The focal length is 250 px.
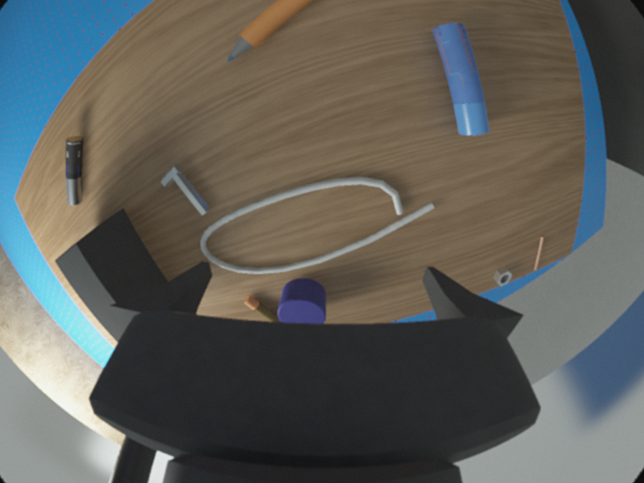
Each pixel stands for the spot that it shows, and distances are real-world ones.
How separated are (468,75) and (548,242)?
0.621 ft

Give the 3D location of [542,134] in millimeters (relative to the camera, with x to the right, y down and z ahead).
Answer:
(176, -85, 126)

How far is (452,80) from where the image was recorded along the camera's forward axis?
108 millimetres

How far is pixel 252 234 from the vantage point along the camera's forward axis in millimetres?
179

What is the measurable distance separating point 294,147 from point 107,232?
6.50 inches

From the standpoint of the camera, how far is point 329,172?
0.154 metres

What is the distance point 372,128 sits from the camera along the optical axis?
5.48 inches

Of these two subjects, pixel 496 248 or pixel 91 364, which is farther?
pixel 91 364

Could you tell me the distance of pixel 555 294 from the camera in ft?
4.664

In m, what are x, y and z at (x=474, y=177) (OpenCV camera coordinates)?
(0.111, -0.046, 0.151)

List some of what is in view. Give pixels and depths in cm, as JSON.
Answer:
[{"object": "marker", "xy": [278, 15], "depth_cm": 9.4}, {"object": "battery", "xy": [462, 78], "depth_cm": 10.2}, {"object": "hex key", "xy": [186, 186], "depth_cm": 15.2}, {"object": "nut", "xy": [499, 274], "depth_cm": 18.5}, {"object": "cylinder", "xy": [303, 302], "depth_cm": 17.6}, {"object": "box", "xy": [110, 269], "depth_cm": 14.2}]

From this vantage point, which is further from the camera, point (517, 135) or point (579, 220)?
point (579, 220)

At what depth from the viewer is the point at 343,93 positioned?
129 millimetres

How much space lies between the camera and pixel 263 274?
0.197 m

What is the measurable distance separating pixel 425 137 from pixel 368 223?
72mm

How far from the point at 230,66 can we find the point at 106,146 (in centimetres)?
12.9

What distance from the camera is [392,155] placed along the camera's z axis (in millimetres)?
147

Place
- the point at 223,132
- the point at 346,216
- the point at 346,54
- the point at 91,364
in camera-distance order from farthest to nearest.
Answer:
1. the point at 91,364
2. the point at 346,216
3. the point at 223,132
4. the point at 346,54
